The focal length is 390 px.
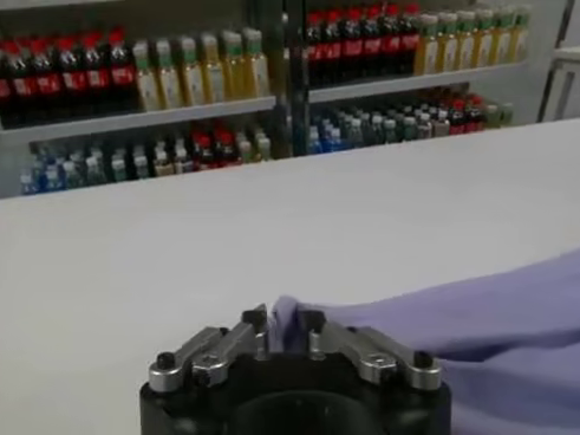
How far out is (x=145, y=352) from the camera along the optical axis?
26.3 cm

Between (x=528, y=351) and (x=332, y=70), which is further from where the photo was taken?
(x=332, y=70)

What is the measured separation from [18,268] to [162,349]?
0.649ft

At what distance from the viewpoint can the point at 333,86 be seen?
1.358 meters

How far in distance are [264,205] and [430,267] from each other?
7.58 inches

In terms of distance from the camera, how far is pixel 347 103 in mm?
1637

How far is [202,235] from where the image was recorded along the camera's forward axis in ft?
1.300

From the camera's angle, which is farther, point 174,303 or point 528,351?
point 174,303

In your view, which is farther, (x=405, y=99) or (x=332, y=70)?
(x=405, y=99)

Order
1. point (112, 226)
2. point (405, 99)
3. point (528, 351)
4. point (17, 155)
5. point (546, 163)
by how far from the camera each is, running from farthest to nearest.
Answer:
point (405, 99)
point (17, 155)
point (546, 163)
point (112, 226)
point (528, 351)

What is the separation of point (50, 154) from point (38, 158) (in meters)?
0.052

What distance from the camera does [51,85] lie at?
1101 mm

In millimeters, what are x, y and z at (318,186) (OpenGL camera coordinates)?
(34, 38, -485)

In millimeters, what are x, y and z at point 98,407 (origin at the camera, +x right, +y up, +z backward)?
(-118, -117, -227)

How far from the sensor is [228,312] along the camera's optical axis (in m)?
0.298

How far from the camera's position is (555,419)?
0.706 ft

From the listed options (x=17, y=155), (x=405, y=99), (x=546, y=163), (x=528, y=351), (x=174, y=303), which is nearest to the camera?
(x=528, y=351)

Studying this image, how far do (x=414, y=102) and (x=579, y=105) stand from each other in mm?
1453

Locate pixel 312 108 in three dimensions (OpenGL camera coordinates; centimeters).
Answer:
(8.9, 44.5, -161.2)

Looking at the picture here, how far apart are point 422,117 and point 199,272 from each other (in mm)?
1381

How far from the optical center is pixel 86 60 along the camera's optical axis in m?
1.109

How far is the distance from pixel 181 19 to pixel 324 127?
65.7 centimetres

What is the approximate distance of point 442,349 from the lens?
255mm
